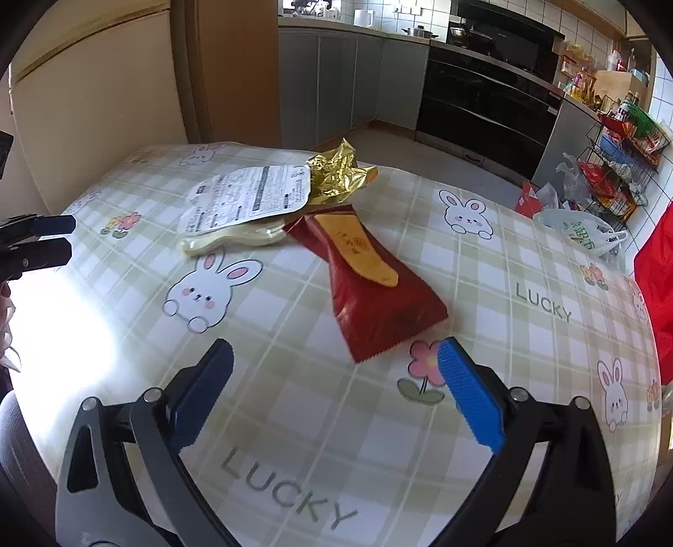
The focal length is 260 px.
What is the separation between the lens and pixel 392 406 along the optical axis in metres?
0.16

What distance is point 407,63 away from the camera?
1277 millimetres

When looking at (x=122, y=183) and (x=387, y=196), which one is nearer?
(x=387, y=196)

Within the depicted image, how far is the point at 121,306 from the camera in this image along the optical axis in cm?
19.5

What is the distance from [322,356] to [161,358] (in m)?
0.14

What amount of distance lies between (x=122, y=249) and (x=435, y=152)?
181.8 centimetres

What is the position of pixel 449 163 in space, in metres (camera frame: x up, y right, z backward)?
(0.700, 0.741, -1.488)

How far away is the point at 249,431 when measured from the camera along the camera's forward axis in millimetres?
144

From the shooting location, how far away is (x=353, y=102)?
1356 mm

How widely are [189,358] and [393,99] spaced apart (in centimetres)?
194.2

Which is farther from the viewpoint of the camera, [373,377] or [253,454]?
[373,377]

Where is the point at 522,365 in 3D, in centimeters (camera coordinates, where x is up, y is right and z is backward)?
(-8.6, 16.7, -17.7)

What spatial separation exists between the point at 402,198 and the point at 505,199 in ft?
4.47

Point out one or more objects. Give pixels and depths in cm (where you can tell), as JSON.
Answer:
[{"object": "white plastic bag", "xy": [585, 231]}, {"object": "red wrapper", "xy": [378, 290], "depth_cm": 18.1}]

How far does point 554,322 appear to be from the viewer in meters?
0.20

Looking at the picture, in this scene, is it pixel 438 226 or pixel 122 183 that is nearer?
pixel 438 226

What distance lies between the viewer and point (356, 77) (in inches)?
48.29

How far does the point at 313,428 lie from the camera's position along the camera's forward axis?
15.0cm
